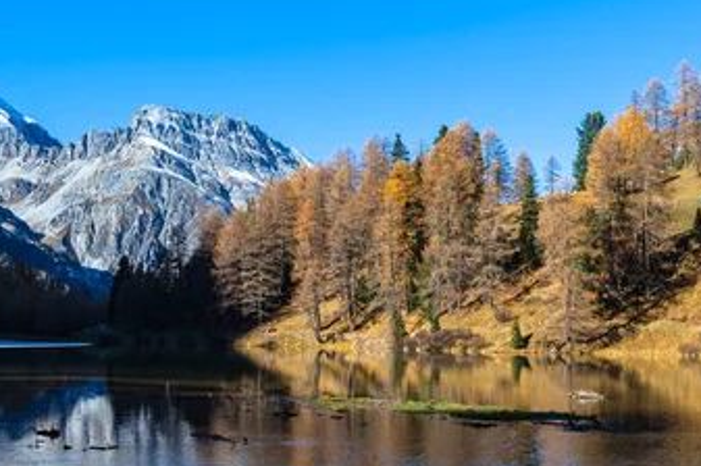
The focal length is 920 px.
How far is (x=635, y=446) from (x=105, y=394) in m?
37.6

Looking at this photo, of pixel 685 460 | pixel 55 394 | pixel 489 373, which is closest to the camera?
pixel 685 460

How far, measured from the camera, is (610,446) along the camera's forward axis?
3997 centimetres

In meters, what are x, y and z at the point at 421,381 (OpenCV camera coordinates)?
(5.38, 11.51, 72.00)

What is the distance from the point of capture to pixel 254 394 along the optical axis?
6204cm

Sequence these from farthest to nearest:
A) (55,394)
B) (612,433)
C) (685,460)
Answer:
(55,394)
(612,433)
(685,460)

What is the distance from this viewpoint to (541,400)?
58.3 m

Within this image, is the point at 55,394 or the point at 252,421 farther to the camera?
the point at 55,394

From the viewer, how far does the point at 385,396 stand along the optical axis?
60619 mm

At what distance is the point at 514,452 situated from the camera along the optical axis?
38.2 meters

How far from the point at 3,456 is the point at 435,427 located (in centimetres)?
2055

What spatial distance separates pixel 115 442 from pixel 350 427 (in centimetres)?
1159

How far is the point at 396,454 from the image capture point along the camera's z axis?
3747 cm

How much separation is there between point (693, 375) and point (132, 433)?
51.5 metres

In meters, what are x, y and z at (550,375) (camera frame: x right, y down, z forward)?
(16.65, 11.99, 79.25)

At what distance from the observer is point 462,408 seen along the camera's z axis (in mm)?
51051

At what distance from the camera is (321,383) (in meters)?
71.7

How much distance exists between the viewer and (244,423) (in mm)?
47275

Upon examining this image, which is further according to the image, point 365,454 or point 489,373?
point 489,373

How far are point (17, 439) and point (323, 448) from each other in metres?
13.9

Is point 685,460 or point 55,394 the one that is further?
point 55,394

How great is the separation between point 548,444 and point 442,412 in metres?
10.8

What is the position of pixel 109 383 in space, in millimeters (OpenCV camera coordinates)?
(-19481, 12216, 73148)
